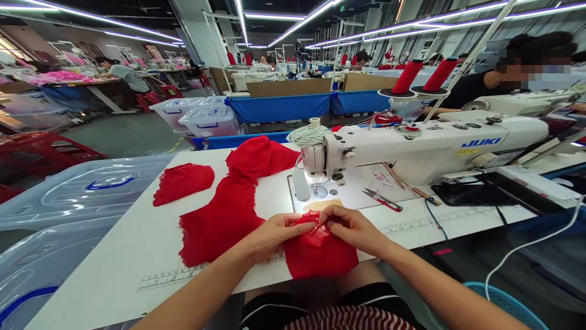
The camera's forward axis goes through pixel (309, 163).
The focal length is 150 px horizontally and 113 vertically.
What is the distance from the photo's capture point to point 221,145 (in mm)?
762

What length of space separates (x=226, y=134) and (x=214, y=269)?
1.494m

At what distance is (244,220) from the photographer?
30.5cm

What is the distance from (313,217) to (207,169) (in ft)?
1.381

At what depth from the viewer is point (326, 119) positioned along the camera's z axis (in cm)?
232.4

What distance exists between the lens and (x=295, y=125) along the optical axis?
203.4cm

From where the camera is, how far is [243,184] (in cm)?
38.8

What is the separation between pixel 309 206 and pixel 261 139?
1.027 feet

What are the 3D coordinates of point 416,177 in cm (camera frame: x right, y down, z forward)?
(30.3, 5.2, 41.2)

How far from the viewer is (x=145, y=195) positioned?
15.91 inches

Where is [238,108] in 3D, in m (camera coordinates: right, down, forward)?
(-0.713, -0.740, 1.476)

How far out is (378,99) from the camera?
197.3 cm

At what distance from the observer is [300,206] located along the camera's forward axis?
370 mm

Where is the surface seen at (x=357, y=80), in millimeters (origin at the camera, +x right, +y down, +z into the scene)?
(540, -1239, 1631)

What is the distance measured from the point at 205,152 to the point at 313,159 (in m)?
0.541

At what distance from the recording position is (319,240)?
0.812ft
